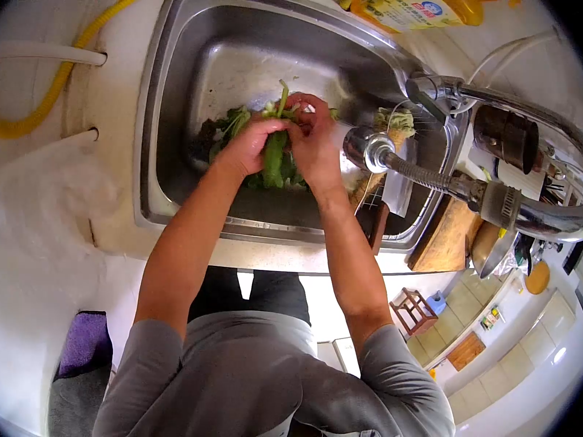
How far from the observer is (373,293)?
0.336 m

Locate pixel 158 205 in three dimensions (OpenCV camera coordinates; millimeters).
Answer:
(-231, -24, 342)

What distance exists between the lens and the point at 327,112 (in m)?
0.310

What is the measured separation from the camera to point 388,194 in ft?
1.606

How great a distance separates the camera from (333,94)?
1.684 feet

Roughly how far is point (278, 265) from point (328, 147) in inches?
10.77

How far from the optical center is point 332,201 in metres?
0.314

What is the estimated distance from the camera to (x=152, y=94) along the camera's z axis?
251 millimetres

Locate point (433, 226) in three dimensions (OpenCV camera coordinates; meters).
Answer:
(0.388, 0.020, 0.522)

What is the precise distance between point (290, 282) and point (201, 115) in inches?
20.76

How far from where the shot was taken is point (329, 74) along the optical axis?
18.65 inches

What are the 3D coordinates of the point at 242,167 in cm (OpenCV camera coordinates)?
(-7.7, -8.1, 34.4)

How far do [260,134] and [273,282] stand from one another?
0.474 metres

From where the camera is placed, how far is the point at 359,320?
34.2 centimetres

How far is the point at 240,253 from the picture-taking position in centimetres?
43.6
